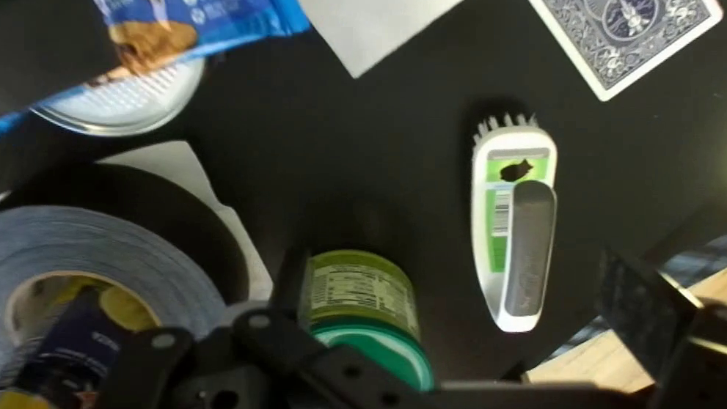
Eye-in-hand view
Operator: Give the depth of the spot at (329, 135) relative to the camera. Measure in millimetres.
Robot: 278 mm
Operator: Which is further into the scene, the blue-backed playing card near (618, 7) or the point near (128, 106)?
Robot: the blue-backed playing card
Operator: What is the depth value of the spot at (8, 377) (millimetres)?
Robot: 224 mm
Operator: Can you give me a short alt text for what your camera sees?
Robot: A robot's wrist view of a dark tabletop scattered with household items, including a scrub brush, a roll of tape and a playing card.
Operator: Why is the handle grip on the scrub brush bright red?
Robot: It isn't red; the grip is dark grey.
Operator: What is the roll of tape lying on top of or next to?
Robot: The roll of tape is next to a green container with a teal lid.
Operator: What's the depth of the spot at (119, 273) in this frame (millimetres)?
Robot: 261 mm
